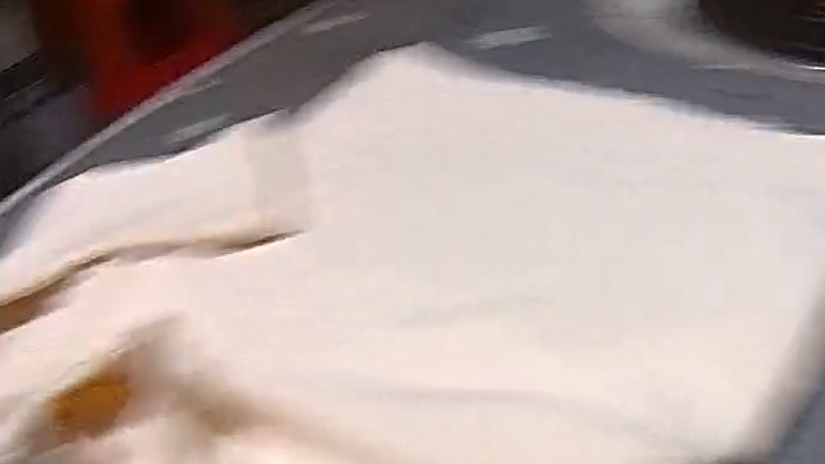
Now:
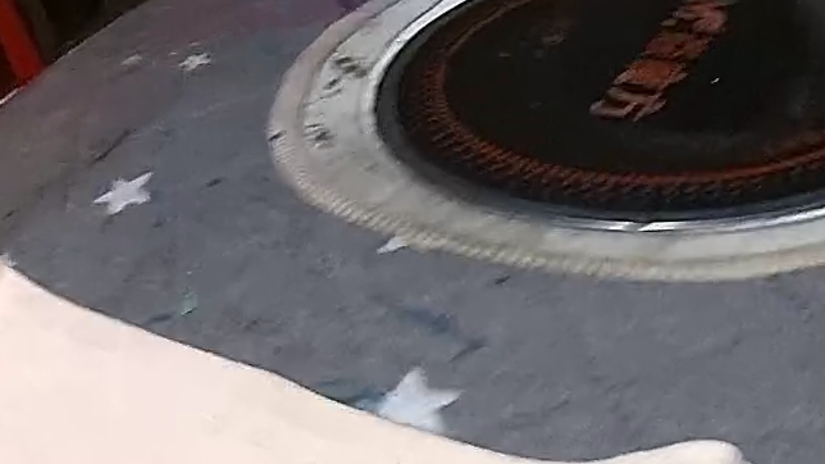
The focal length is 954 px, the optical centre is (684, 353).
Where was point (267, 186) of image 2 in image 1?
[596, 37]
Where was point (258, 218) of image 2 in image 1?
[599, 55]
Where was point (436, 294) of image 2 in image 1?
[732, 92]
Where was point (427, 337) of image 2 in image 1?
[732, 109]
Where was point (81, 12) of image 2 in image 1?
out of view
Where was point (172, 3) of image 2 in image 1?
out of view
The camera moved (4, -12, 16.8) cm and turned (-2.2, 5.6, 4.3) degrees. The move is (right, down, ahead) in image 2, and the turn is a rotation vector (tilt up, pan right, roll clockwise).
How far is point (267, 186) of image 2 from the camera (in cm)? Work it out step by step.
Match in image 1: (596, 37)
Lens distortion: too large to triangulate
Estimated depth ~ 30.2 cm
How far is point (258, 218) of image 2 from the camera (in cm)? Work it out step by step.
Match in image 1: (599, 55)
Lens distortion: too large to triangulate
Estimated depth ~ 28.9 cm
